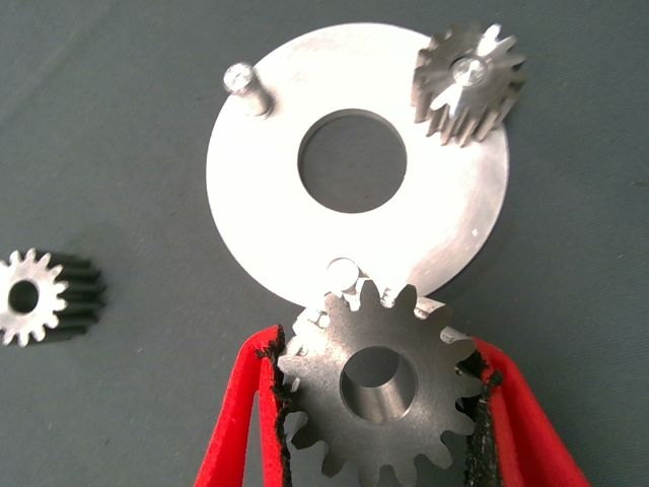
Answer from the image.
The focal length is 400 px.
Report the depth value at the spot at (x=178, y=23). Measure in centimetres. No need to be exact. 20 centimetres
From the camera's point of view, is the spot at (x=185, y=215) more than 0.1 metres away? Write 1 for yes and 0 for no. 1
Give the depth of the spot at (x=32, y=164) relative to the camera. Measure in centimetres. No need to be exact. 20 centimetres
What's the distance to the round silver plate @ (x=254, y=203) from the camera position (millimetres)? 174 millimetres
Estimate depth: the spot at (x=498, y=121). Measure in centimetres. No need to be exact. 16 centimetres
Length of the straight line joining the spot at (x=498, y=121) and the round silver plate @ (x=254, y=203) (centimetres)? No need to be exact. 11 centimetres
